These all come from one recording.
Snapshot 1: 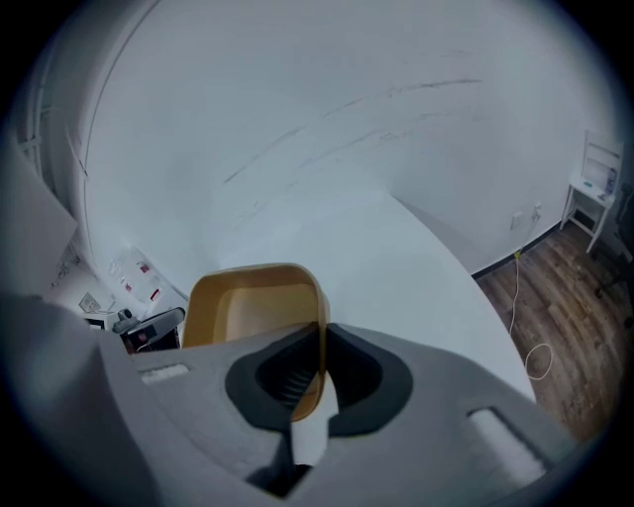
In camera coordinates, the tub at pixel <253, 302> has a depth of 15.1 centimeters.
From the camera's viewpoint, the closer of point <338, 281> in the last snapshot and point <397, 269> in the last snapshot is point <397, 269> in the last snapshot.
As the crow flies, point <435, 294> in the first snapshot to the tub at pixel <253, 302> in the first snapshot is 25.7 centimeters.
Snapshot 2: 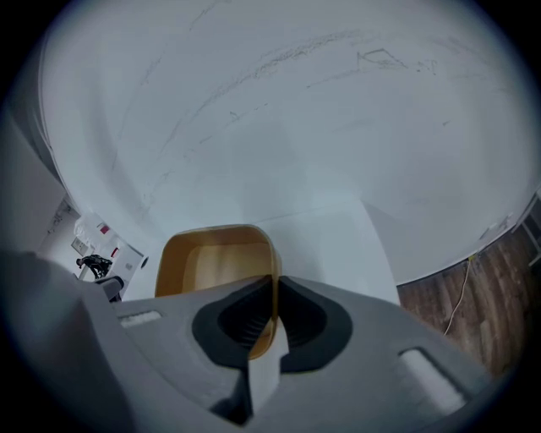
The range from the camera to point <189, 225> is 30.7 centimeters.
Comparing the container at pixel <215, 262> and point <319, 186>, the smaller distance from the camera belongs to the container at pixel <215, 262>.
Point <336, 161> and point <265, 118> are 10.1 centimeters apart.
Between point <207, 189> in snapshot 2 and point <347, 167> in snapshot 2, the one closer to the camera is point <347, 167> in snapshot 2.
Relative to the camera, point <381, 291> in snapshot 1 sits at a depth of 24.8 centimeters.
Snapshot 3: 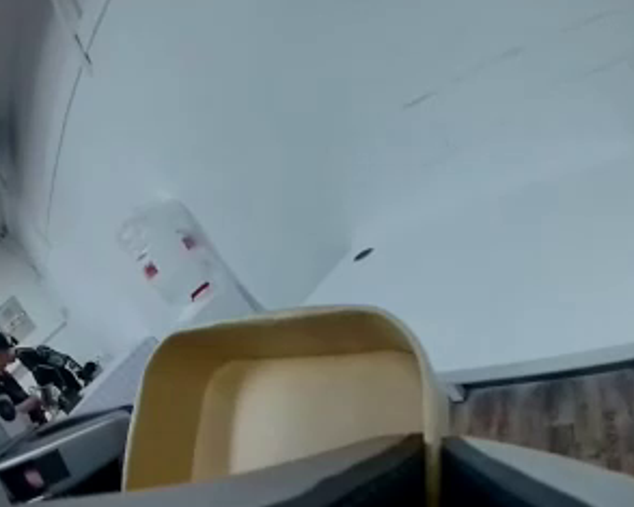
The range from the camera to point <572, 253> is 39.2 centimeters.
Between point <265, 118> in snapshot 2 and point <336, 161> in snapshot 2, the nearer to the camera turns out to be point <265, 118> in snapshot 2.
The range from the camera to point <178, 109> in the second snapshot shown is 12.1 centimeters.
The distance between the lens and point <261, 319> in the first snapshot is 14.5 centimeters.
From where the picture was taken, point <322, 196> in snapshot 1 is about 51.5 centimeters away.
